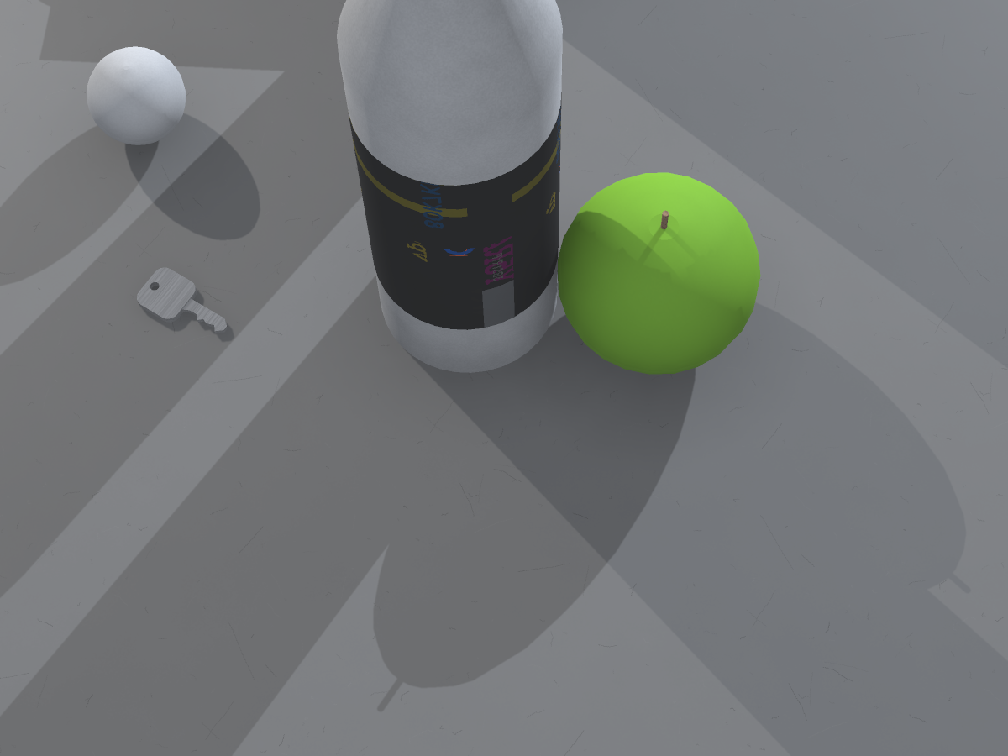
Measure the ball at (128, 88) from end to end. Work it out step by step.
Actual size ≈ 4.2 cm
Endpoints: (100, 60), (170, 130)
Apparent size = √((170 − 100)² + (130 − 60)²) = 99 px
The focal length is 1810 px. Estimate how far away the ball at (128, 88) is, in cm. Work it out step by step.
Distance = focal length × actual size ÷ apparent size = 1810 × 4.2 ÷ 99 = 76.8 cm
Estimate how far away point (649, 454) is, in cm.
74.2
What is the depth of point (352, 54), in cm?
59.5
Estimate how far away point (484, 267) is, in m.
0.679
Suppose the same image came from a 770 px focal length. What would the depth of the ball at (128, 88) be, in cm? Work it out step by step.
Distance = focal length × actual size ÷ apparent size = 770 × 4.2 ÷ 99 = 32.7 cm
